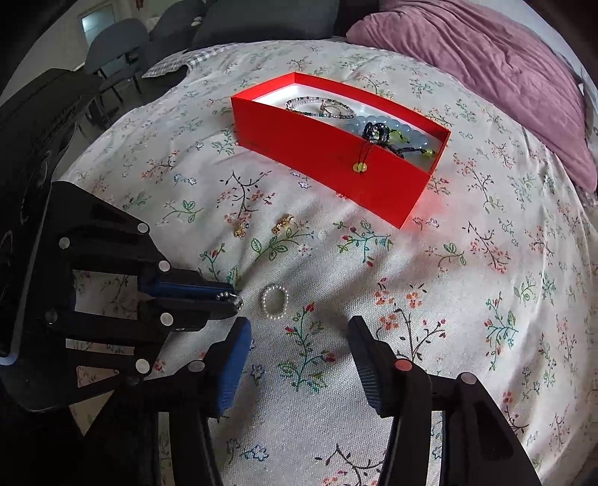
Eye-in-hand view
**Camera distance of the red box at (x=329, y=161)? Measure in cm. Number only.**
15.7

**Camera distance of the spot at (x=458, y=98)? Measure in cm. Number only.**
23.5

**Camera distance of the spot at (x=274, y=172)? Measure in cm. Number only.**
18.4

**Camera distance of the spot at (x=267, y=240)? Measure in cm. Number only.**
15.6

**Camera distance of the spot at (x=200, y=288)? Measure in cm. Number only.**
12.2

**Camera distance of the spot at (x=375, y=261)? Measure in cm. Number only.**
14.6

